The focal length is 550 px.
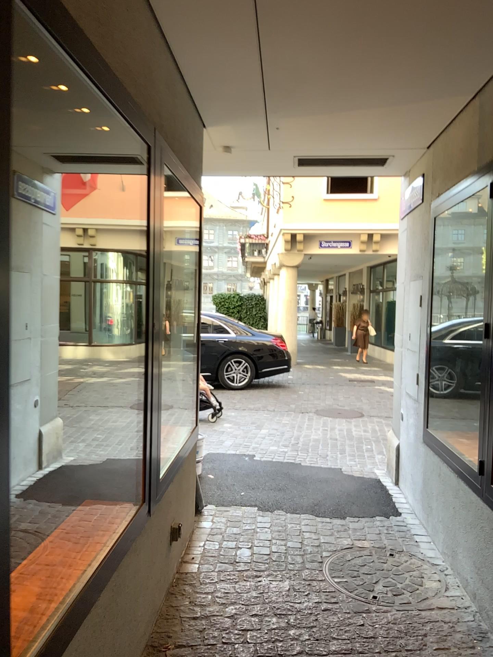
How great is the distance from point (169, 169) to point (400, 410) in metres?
2.67

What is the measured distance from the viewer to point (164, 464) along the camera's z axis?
2.98 m

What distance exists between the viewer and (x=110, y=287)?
2.25 m

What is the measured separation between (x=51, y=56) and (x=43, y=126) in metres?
0.37

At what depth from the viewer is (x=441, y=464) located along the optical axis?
3.24 meters

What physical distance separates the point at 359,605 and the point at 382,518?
120cm

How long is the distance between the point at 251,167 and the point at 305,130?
2.77ft

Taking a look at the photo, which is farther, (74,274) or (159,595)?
(159,595)

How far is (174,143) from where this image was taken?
8.84 ft

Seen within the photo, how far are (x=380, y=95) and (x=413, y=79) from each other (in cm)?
23

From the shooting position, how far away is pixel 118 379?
7.53 ft

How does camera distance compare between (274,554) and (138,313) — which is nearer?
(138,313)

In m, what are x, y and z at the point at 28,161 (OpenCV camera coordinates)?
(-0.70, -0.53, 1.75)

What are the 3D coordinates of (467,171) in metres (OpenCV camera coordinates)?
(1.23, -0.87, 3.09)

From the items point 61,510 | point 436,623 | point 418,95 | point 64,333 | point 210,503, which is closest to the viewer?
point 61,510

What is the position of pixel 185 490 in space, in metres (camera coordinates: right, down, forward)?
(-0.37, 0.96, 3.24)

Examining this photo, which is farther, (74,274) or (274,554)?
(274,554)

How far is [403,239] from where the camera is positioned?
4551 mm

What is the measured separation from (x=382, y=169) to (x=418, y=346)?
1479 mm

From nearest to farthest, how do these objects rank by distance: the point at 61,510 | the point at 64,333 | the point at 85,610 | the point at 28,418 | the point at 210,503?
the point at 85,610
the point at 28,418
the point at 61,510
the point at 64,333
the point at 210,503

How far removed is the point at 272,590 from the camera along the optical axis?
286 centimetres

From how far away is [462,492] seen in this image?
2947mm

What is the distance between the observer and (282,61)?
2512 millimetres
